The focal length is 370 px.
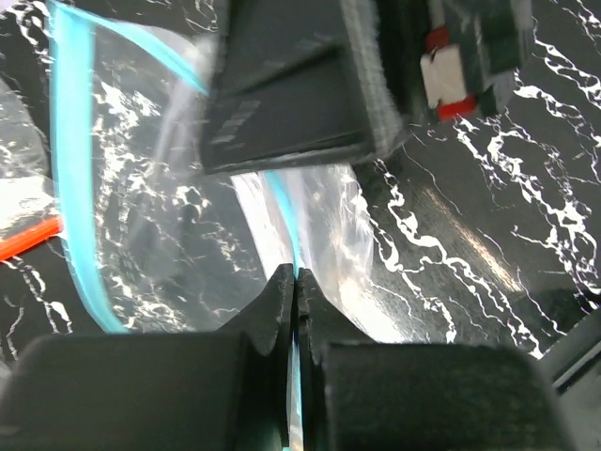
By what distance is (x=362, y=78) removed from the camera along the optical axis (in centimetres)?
7.4

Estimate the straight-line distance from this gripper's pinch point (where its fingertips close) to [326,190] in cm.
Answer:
26.9

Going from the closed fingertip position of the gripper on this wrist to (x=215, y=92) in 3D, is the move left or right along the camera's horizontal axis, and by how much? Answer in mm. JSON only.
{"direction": "left", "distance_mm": 25}

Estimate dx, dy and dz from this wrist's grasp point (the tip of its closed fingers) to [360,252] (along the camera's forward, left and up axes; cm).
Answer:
(25.6, -6.6, -0.6)

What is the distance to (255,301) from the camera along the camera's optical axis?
0.10 meters

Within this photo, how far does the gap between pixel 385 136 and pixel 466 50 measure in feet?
0.07

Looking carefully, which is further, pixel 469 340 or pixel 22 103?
pixel 22 103

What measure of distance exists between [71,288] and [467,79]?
44.2 cm

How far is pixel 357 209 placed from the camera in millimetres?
411

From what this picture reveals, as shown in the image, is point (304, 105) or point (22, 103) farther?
point (22, 103)

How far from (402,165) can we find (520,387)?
1.333 ft

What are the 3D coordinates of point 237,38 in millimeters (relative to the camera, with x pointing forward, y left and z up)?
(101, 18, 53)

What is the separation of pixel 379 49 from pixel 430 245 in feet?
1.16

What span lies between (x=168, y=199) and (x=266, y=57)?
34.3cm

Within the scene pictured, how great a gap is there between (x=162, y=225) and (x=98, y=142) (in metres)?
0.13

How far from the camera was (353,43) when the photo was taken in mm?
73

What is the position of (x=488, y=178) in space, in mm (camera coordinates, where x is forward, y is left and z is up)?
(418, -215, 58)

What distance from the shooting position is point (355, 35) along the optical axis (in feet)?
0.24

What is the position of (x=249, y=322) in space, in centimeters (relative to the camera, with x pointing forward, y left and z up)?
(8.9, 1.3, -2.3)

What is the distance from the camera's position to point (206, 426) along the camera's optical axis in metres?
0.03

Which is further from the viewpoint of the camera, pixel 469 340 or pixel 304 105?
pixel 469 340

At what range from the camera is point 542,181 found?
16.45 inches

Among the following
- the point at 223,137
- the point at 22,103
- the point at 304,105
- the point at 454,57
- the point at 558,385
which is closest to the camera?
the point at 454,57

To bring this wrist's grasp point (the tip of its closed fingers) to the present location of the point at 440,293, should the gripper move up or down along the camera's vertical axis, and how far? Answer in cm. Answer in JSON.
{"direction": "down", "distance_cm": 5.2}

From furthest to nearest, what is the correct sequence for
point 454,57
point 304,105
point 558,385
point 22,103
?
point 22,103, point 558,385, point 304,105, point 454,57

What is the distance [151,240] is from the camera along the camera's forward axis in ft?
1.32

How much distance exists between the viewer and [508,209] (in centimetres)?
41.3
